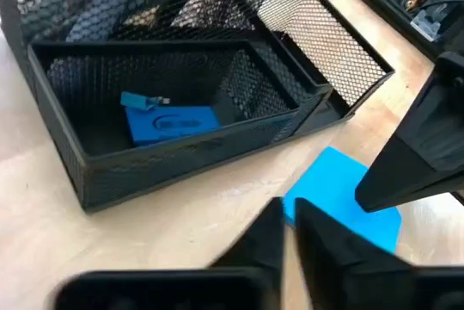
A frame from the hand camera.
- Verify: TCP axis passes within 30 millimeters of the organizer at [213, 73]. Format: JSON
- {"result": false}
